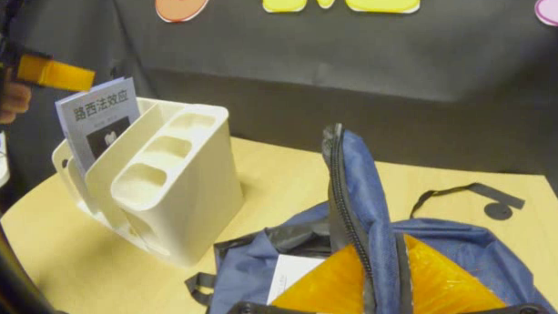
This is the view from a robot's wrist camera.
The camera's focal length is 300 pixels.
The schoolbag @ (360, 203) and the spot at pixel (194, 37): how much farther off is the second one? 62 cm
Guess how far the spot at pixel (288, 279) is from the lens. 35 cm
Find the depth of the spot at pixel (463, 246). 34 cm
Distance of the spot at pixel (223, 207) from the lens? 48 cm
